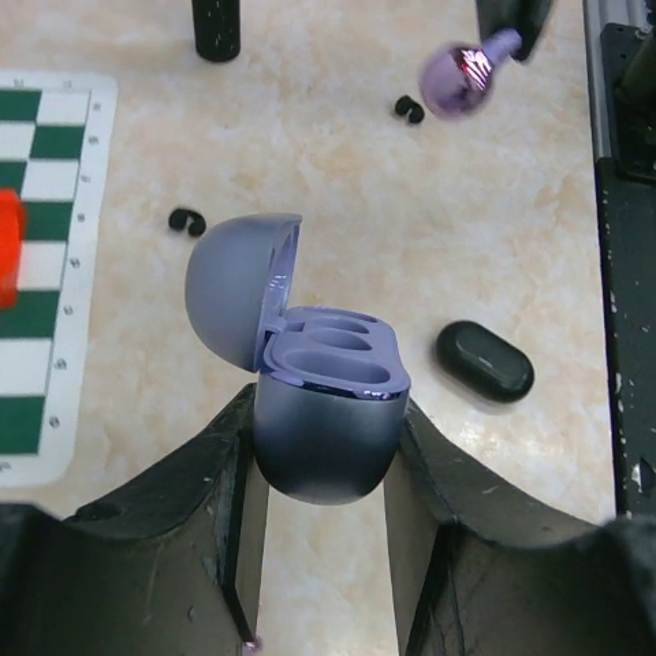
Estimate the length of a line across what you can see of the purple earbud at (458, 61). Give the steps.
Actual size ~ 1.5 cm
Endpoints: (440, 49), (490, 83)
Size in pixels = sqrt((490 - 440)**2 + (83 - 49)**2) = 60 px
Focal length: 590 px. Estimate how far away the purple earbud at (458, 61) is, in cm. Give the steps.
Depth = focal length * actual size / size in pixels = 590 * 1.5 / 60 = 14.8 cm
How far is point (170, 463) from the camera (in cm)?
9.4
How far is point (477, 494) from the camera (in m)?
0.081
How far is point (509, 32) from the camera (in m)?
0.148
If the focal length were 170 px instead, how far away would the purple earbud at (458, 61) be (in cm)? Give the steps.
Depth = focal length * actual size / size in pixels = 170 * 1.5 / 60 = 4.2 cm
